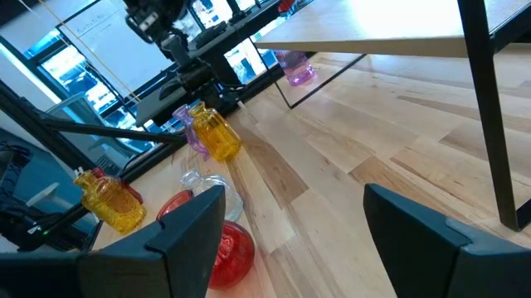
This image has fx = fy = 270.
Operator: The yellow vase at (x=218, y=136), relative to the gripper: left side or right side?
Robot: left
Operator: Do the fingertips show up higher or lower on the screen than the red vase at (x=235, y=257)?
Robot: higher
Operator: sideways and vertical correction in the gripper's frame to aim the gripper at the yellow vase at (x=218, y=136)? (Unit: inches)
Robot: 4.3 inches to the left and 3.9 inches down
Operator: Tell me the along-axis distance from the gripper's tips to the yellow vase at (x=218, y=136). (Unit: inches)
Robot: approx. 15.2 inches
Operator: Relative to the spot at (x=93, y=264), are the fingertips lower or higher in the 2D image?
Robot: higher
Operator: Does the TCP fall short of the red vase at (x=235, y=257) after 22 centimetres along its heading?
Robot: no
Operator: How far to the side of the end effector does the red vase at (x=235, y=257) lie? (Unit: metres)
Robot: 0.047 metres to the left
